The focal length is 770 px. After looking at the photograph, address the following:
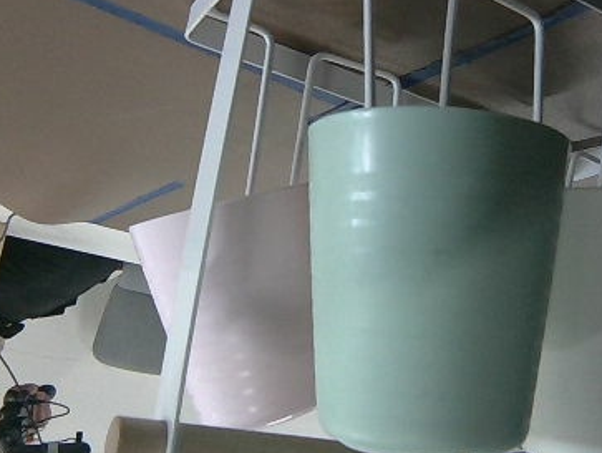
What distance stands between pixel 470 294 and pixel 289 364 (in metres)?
0.116

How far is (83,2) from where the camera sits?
1.091 ft

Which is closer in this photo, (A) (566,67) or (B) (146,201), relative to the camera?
(A) (566,67)

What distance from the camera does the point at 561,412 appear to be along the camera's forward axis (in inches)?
9.06

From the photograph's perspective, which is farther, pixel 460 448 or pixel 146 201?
pixel 146 201

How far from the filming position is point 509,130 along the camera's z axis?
186 mm

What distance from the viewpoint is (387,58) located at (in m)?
0.341

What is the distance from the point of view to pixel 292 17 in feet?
1.044

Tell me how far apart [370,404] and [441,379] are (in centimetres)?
1.9

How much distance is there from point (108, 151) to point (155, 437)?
1.086 feet

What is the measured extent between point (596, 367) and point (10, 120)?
389 millimetres

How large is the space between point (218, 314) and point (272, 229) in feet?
0.117

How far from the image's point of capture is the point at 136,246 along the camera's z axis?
0.984 ft

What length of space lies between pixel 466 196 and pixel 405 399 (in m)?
0.051

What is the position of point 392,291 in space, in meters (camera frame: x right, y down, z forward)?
(0.022, 0.016, 0.187)

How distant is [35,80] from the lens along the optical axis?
1.385ft

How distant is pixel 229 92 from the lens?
0.818ft

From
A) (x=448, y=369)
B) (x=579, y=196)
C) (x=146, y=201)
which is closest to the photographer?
(x=448, y=369)

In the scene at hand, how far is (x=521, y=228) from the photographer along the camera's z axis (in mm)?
187

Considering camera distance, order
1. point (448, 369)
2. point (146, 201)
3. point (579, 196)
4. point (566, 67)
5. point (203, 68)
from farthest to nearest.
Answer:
point (146, 201) → point (203, 68) → point (566, 67) → point (579, 196) → point (448, 369)

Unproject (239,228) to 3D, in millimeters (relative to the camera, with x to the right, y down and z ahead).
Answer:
(-22, 0, 278)

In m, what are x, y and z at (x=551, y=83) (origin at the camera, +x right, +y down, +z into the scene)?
(0.114, -0.065, 0.339)

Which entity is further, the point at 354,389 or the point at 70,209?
the point at 70,209
